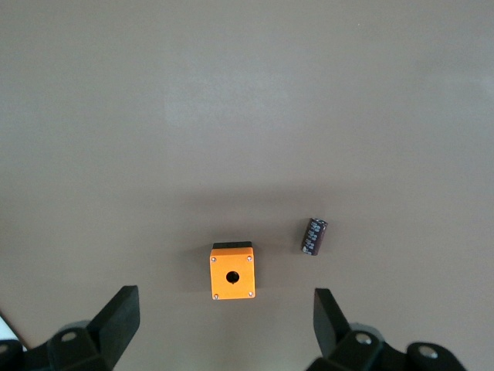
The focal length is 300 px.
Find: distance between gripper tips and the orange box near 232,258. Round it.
0.33 m.
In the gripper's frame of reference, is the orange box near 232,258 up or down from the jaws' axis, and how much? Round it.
Down: 0.10 m.
